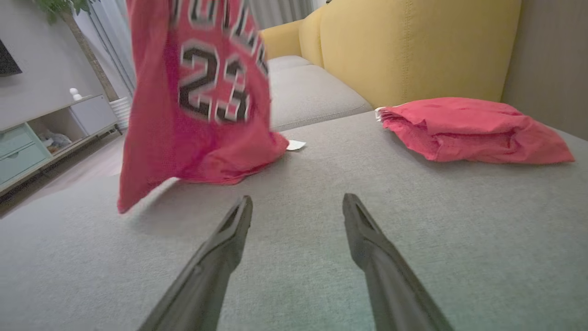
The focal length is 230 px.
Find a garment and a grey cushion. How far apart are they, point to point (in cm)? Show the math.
Garment: at (197, 91), depth ≈ 24.0 cm
Grey cushion: at (413, 221), depth ≈ 19.8 cm
Difference across the image ≈ 24.6 cm
Depth difference = 24.0 − 19.8 = 4.2 cm
Total distance = √(difference across the image² + depth difference²) = √(24.6² + 4.2²) = 25.0 cm
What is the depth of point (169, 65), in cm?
22.3
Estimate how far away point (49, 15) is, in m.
2.308
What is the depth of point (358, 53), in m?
0.790
